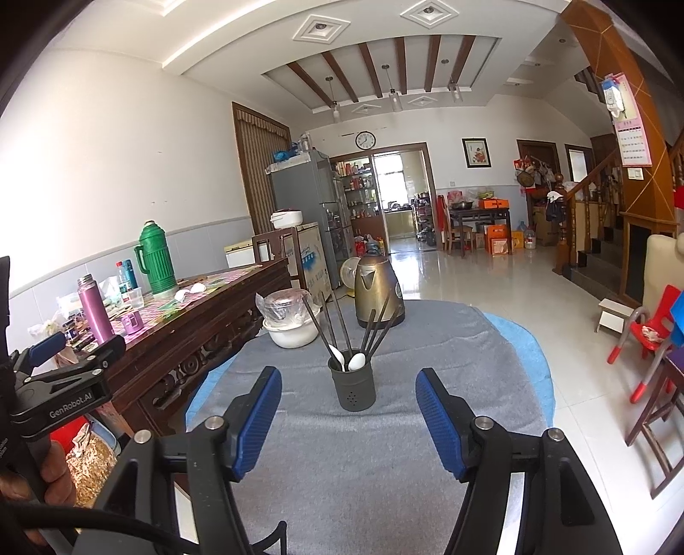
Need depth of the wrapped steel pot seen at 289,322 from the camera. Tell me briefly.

28.7 inches.

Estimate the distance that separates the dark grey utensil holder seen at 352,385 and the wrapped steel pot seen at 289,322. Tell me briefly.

My estimate is 13.2 inches.

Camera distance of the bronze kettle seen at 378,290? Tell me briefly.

Somewhere near 29.9 inches.

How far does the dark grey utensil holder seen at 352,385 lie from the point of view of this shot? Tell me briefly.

Roughly 18.0 inches.

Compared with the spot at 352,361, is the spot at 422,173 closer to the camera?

nope

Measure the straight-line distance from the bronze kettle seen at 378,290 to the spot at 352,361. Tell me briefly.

13.7 inches or so.

